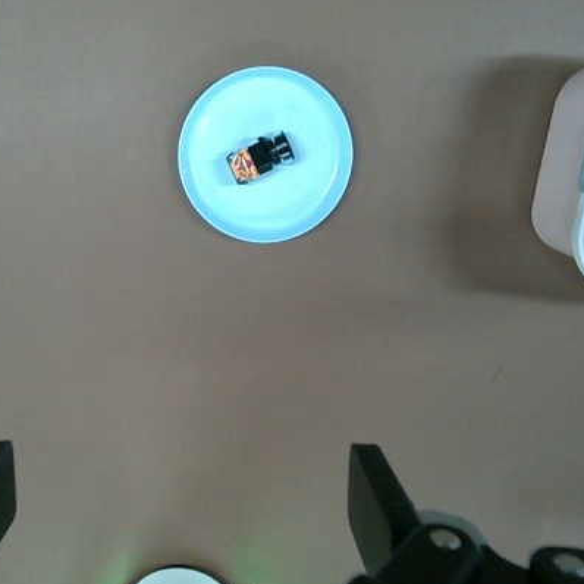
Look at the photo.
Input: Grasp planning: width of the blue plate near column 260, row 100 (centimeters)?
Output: 18.6 cm
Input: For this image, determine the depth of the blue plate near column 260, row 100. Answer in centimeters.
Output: 60.5 cm
